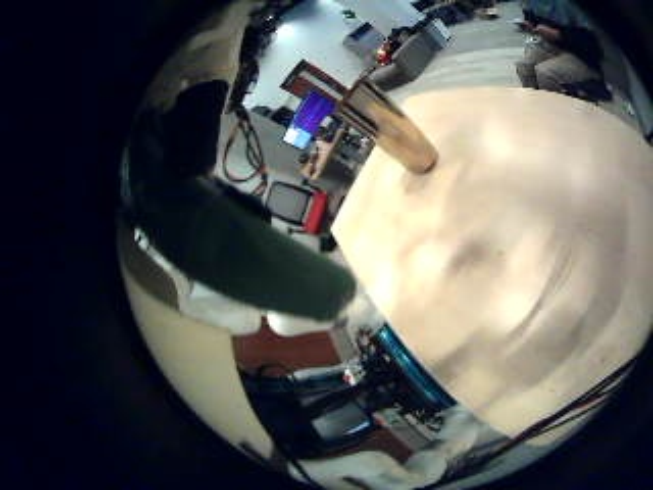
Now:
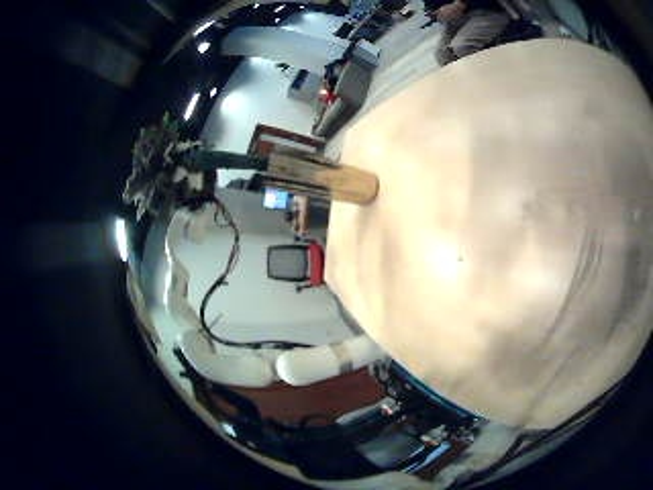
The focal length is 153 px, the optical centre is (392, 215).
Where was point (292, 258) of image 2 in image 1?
[294, 199]
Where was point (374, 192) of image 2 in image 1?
[429, 165]
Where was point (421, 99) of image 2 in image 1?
[504, 104]
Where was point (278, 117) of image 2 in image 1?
[325, 60]
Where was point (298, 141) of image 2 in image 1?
[336, 90]
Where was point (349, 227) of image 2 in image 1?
[385, 189]
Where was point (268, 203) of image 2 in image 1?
[288, 138]
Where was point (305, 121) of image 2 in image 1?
[350, 73]
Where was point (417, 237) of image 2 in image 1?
[465, 221]
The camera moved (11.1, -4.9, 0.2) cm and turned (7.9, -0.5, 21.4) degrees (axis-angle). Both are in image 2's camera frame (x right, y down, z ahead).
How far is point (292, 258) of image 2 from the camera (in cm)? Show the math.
Same point in image 1: (294, 199)
Lens distortion: too large to triangulate
Depth ≈ 163.0 cm
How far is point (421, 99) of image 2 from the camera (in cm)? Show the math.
Same point in image 1: (504, 104)
Lens distortion: too large to triangulate
Depth ≈ 34.5 cm
